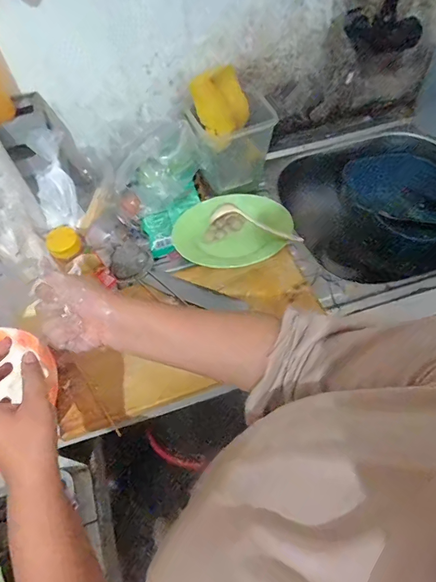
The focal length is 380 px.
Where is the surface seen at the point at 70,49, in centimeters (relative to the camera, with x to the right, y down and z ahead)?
(-21.6, -35.3, 55.8)

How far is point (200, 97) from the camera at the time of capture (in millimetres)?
593

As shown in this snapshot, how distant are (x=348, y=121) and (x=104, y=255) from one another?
0.583m

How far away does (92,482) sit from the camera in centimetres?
70.5

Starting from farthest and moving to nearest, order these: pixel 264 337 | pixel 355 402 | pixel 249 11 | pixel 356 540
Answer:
pixel 249 11, pixel 264 337, pixel 355 402, pixel 356 540

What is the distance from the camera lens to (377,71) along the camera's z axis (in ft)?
2.370

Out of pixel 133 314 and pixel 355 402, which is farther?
pixel 133 314

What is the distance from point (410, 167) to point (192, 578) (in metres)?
0.832

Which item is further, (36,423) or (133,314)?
(133,314)

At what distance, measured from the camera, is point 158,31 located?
0.576 m

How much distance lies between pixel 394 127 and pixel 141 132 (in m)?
0.557

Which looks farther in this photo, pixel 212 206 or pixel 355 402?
pixel 212 206

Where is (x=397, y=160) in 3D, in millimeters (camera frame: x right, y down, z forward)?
(384, -280, 818)

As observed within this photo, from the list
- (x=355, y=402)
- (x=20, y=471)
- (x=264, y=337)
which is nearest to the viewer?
(x=355, y=402)

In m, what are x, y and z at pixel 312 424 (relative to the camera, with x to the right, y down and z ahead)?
(0.068, 0.096, 0.276)

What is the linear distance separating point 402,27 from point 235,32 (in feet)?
0.935

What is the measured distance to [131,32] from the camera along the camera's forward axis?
56.4cm

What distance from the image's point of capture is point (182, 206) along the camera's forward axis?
27.08 inches

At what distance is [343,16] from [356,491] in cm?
73.2

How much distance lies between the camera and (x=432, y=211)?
0.758 metres

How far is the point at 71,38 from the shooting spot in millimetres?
547

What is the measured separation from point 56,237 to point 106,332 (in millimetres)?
208

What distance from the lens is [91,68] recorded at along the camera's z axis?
587 millimetres
